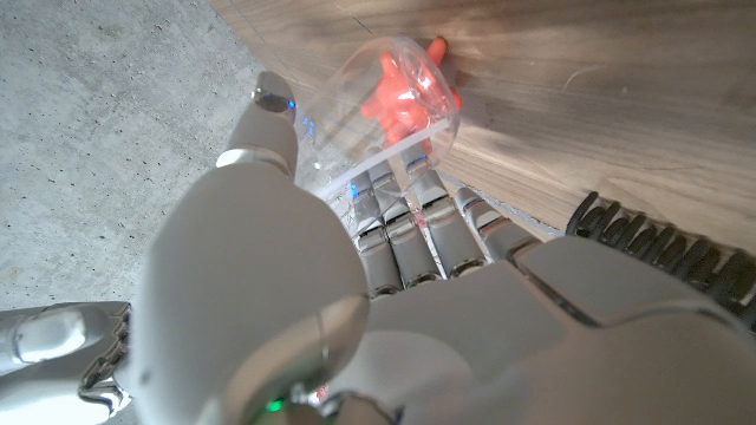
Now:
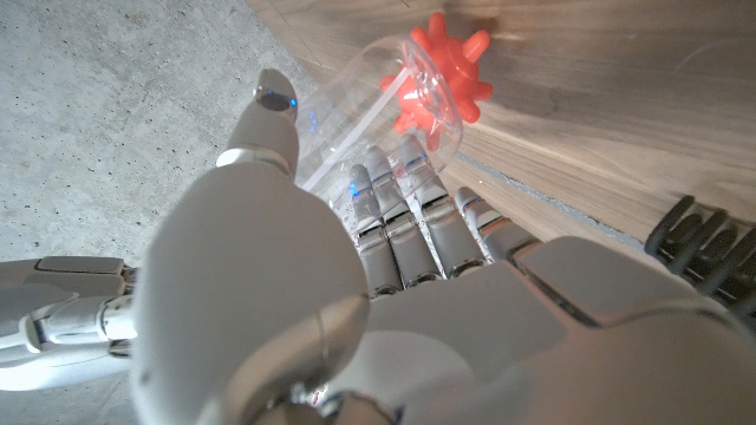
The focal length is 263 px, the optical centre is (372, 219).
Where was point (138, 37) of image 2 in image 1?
[111, 48]
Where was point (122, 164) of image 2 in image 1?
[86, 175]
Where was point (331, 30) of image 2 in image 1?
[305, 50]
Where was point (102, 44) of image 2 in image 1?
[71, 53]
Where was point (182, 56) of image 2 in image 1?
[157, 68]
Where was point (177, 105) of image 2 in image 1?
[150, 117]
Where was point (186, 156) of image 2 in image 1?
[157, 168]
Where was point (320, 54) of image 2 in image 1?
[297, 72]
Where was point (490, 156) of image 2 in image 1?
[450, 165]
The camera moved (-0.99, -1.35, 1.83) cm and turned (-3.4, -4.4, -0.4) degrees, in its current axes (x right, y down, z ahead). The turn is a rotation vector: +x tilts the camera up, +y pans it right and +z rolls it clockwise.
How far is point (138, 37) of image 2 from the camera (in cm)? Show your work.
Match in image 1: (111, 48)
Lens distortion: small, but non-square pixels can throw off triangulation
Estimated depth ≈ 54.7 cm
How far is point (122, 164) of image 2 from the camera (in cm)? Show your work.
Match in image 1: (86, 175)
Lens distortion: small
Without the rotation = (86, 175) rotated by (3.4, 4.4, 0.4) degrees = (124, 161)
Parallax in y = 161 − 164 = -3 px, too small to triangulate
Estimated depth ≈ 62.8 cm
